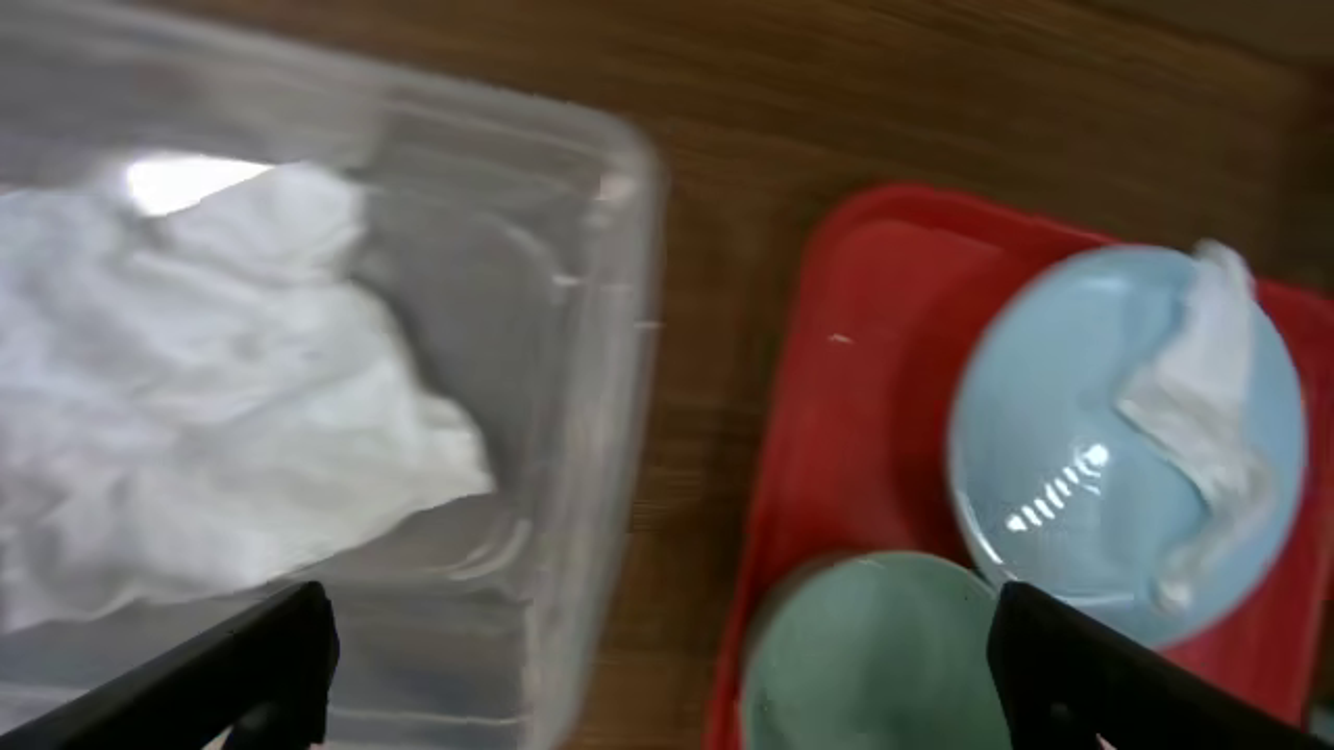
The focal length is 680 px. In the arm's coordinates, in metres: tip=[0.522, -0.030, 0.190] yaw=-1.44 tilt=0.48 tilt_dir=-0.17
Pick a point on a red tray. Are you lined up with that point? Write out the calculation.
Red tray: pixel (836, 376)
Spot straight below the gripper: (595, 455)
Gap right in the picture ~ 0.107 m
Gap up in the picture ~ 0.034 m
Picture right, in the arm's axes = (cos(yaw), sin(yaw)) = (cos(-1.44), sin(-1.44)) = (0.130, -0.991)
Picture up, in the arm's axes = (-sin(yaw), cos(yaw)) = (0.991, 0.130)
Move = gap right * picture right + gap up * picture up = 0.107 * (0.130, -0.991) + 0.034 * (0.991, 0.130) = (0.048, -0.102) m
New position = tip + move = (0.522, -0.030) + (0.048, -0.102) = (0.570, -0.132) m
Length of the move = sqrt(0.048**2 + (-0.102)**2) = 0.113 m
Lined up (within 0.02 m)? 0.113 >= 0.02, so no
